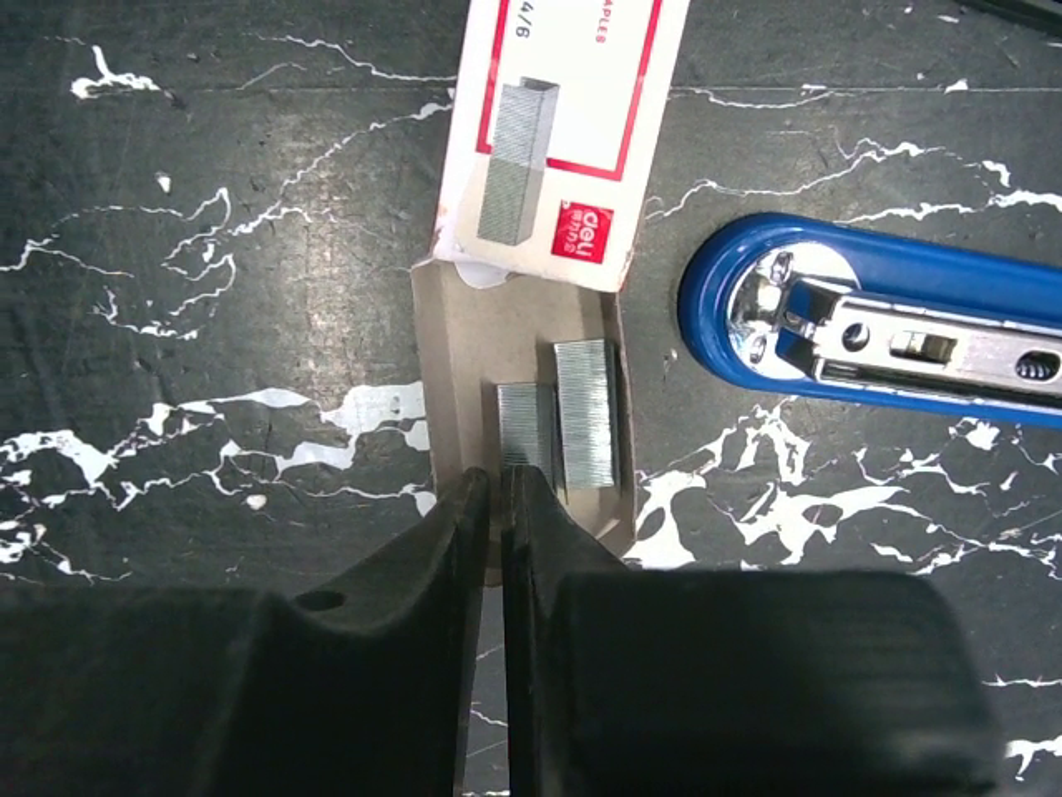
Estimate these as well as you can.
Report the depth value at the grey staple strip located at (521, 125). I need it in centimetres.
11.4 cm
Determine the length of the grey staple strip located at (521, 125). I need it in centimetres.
2.8 cm
